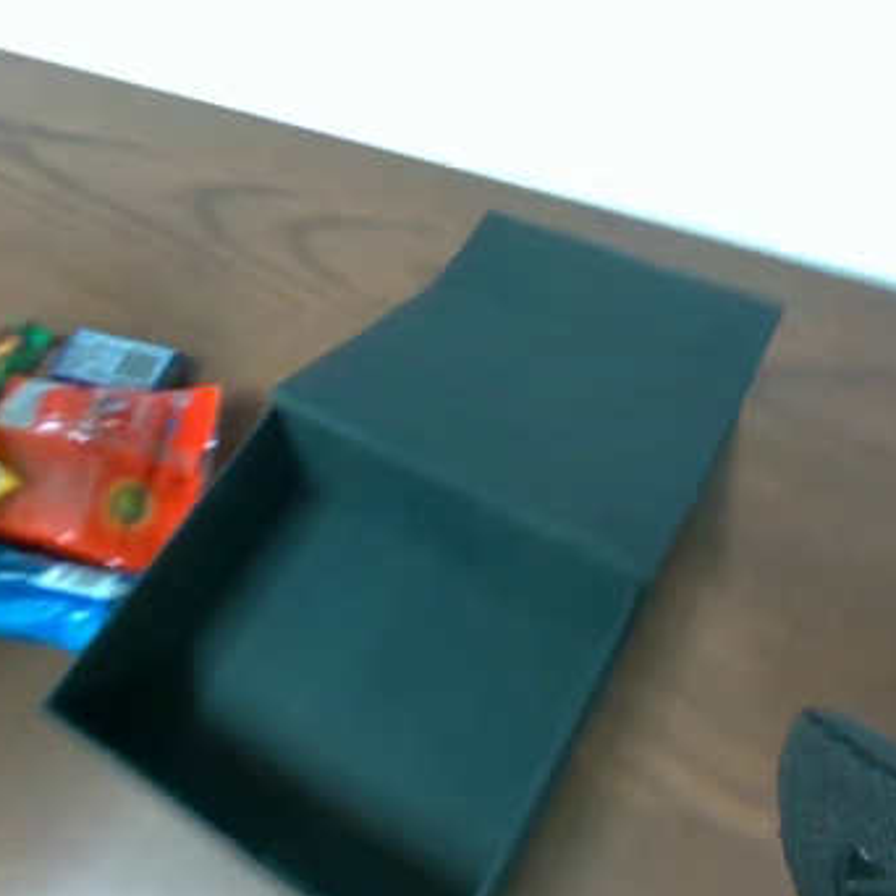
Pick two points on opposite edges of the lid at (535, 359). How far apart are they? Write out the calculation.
Actual span ≈ 19.6 cm
Endpoints: (412, 300), (720, 448)
Span in pixels = √((720 - 412)² + (448 - 300)²) = 342 px
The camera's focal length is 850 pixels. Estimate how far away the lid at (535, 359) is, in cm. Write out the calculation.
Distance from the camera = focal length · actual span / span in pixels = 850 · 19.6 / 342 = 48.7 cm
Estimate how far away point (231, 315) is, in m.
0.57
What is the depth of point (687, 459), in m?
0.42
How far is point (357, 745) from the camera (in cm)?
40.9
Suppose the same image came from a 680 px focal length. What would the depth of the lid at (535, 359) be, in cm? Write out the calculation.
Distance from the camera = focal length · actual span / span in pixels = 680 · 19.6 / 342 = 39.0 cm
